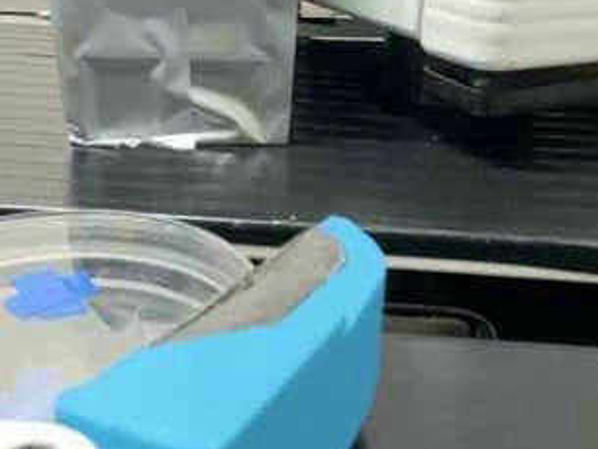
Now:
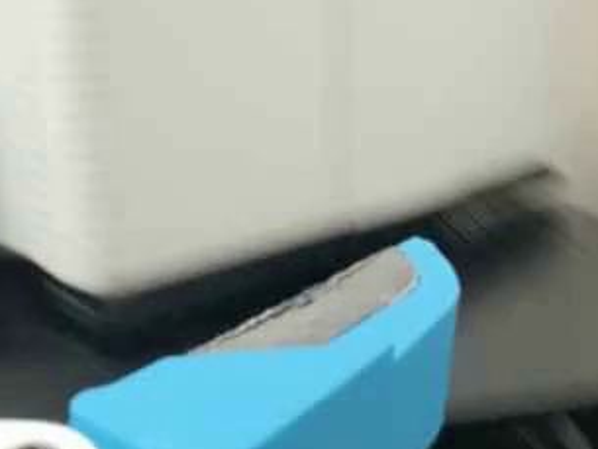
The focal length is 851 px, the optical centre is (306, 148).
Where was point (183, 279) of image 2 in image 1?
[564, 69]
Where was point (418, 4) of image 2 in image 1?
out of view
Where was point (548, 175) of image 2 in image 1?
out of view
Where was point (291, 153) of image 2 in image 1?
out of view
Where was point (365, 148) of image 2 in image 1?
out of view
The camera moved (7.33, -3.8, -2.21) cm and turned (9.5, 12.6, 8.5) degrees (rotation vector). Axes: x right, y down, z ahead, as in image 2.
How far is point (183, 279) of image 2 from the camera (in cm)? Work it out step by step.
Same point in image 1: (564, 69)
Lens distortion: small
Without the rotation = (564, 69) rotated by (-9.5, -12.6, -8.5) degrees = (366, 189)
Shift in x = 366 - 183 = 183 px
Pixels from centre = 366 - 306 = 60 px
Depth = (focal length * move right - pixels from centre * move ahead) / shift = (851 * 7.33 - 60 * (-2.21)) / 183 = (6237.83 - (-132.6)) / 183 = 6370.43 / 183 = 34.8 cm
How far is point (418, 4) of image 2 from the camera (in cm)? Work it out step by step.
Same point in image 1: out of view, so can't triangulate
Depth by eye: about 41.1 cm
